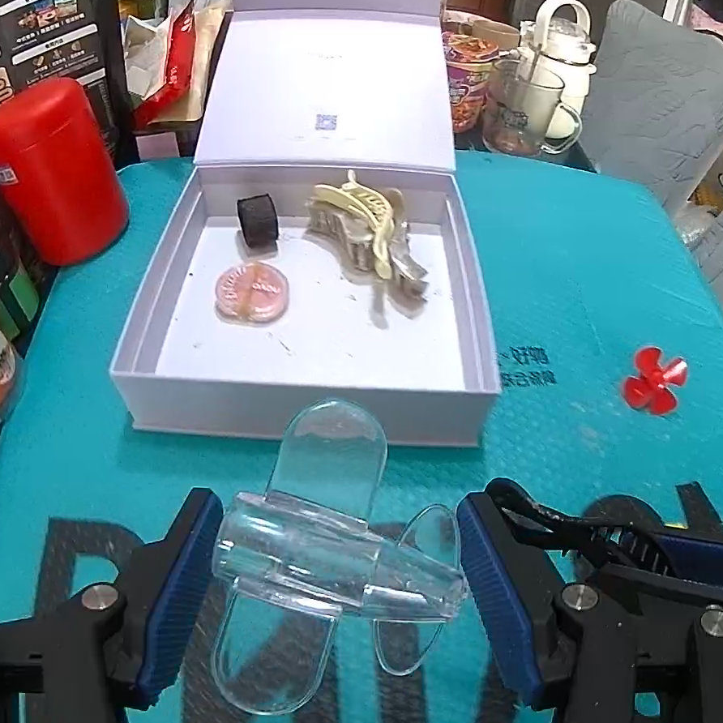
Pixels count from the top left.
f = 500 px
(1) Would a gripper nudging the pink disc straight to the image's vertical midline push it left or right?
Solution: right
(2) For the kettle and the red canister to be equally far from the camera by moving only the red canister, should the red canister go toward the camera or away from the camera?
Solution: away from the camera
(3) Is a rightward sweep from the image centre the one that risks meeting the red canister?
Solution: no
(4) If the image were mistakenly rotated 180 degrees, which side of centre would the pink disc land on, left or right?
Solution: right
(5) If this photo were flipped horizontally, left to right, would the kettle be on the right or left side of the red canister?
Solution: left
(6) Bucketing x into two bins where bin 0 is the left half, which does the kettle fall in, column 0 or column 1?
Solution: column 1
